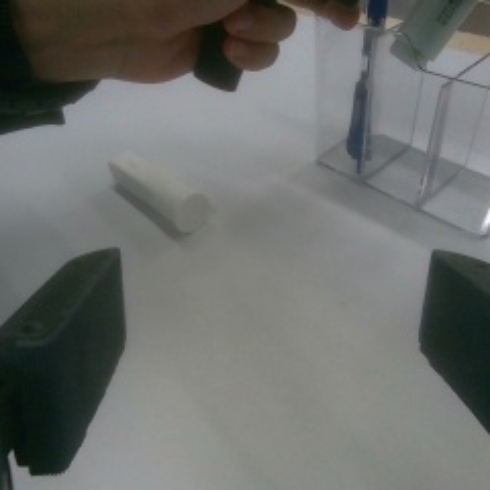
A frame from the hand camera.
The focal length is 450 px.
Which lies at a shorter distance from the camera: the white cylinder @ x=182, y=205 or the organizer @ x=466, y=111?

the organizer

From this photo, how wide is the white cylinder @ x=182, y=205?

2.3 centimeters

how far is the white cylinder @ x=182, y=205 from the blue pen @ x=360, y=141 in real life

11.7 centimeters

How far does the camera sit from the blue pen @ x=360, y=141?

27.7 centimeters

